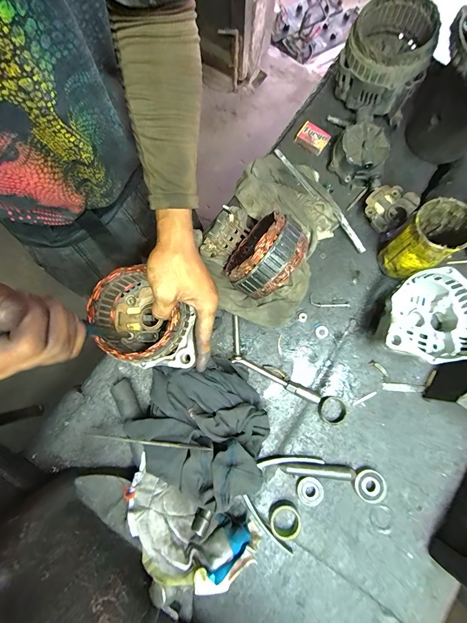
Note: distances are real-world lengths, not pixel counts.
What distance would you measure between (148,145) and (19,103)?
0.391 ft

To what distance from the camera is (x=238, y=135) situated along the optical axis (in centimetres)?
151.0

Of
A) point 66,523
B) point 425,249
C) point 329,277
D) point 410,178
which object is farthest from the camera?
point 410,178

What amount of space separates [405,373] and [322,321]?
146 mm

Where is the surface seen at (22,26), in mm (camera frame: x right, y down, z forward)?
(-128, -172, 172)

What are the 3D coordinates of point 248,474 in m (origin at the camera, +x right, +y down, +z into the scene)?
(0.017, 0.185, 0.322)

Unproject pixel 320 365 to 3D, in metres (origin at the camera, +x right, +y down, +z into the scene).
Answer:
(0.134, 0.082, 0.435)

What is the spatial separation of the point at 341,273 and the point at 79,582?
0.49m

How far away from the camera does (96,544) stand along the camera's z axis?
0.31 metres

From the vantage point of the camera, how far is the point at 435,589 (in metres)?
0.37

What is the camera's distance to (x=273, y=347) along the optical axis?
439 millimetres

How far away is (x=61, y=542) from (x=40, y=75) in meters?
0.41

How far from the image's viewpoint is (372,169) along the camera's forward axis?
0.47 m

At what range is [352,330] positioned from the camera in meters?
0.44

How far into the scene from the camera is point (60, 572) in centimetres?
25.7

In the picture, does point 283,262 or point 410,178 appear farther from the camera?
point 410,178

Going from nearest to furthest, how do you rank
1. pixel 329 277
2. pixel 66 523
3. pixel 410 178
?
1. pixel 66 523
2. pixel 329 277
3. pixel 410 178

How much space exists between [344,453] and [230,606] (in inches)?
9.63

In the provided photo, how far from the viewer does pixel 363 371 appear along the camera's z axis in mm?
429

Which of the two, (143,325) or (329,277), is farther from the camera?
(329,277)

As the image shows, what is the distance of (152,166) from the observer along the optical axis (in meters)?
0.31

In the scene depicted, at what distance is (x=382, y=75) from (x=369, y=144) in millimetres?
107

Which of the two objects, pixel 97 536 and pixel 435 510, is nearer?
pixel 97 536
